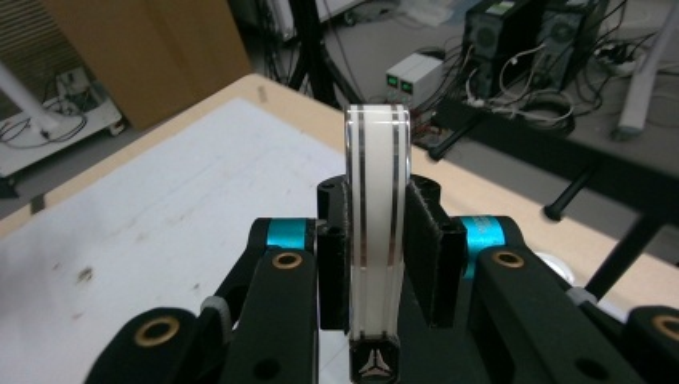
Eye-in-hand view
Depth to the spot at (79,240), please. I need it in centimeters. 46.0 centimeters.
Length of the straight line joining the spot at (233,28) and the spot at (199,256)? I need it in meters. 1.754 meters.
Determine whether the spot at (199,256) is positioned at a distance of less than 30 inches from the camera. Yes.
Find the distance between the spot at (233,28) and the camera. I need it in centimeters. 183.0 centimeters.
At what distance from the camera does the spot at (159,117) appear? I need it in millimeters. 1800 millimeters.
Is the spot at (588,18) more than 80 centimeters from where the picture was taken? Yes.
